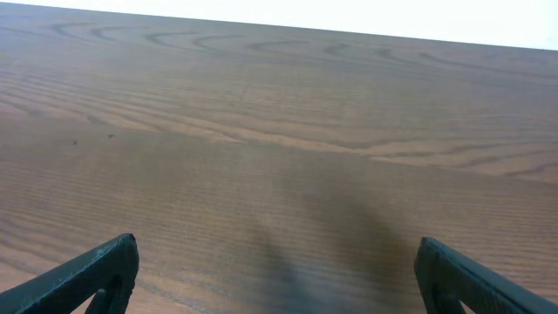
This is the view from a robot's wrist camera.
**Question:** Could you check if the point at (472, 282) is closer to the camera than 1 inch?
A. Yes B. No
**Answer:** B

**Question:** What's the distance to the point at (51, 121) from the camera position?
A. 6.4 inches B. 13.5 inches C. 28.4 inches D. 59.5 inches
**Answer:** B

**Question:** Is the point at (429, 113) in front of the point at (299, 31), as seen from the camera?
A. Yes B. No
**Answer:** A

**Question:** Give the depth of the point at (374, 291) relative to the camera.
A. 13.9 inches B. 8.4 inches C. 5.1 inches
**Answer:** B

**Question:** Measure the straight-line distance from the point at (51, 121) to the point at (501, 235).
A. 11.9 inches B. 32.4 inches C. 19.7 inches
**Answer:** C

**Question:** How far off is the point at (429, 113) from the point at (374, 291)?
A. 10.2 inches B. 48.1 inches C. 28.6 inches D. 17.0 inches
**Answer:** A

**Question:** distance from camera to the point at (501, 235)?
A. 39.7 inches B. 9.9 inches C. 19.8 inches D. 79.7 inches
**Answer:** B

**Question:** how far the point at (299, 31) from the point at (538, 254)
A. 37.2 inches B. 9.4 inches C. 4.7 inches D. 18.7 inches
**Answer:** D

